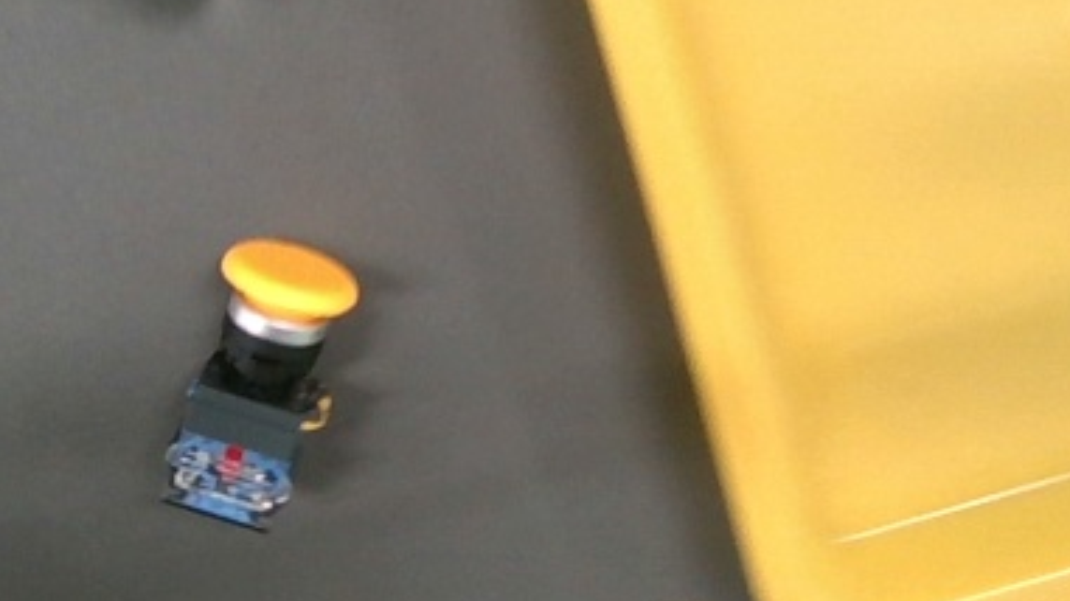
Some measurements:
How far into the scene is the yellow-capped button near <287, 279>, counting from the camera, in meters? ~0.305 meters.
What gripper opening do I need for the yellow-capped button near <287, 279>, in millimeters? ~38 millimeters.
